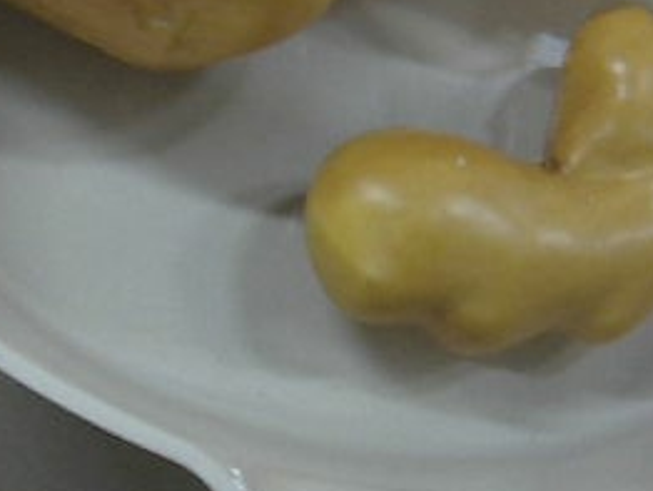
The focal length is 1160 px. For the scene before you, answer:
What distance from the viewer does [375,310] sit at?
0.20 meters

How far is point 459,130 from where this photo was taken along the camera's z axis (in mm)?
230

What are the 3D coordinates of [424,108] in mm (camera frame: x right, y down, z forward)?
(19, -26, 230)

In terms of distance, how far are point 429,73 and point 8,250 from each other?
88 mm

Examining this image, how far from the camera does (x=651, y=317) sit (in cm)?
22.7

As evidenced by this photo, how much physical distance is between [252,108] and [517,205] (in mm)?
58

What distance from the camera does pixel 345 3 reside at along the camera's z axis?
23.1cm

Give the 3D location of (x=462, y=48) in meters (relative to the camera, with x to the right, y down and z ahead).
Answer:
(0.026, -0.038, 0.233)

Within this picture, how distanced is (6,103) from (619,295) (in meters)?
0.12

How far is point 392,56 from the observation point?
0.23 metres

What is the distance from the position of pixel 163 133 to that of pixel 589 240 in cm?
8.1

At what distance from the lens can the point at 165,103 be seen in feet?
0.73

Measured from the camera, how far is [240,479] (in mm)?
160

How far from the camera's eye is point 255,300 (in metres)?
0.22

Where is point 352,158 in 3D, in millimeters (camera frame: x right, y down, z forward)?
(4, -14, 196)

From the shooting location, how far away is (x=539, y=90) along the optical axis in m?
0.23

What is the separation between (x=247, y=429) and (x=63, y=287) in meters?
0.04

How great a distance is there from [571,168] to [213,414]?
7.4 centimetres
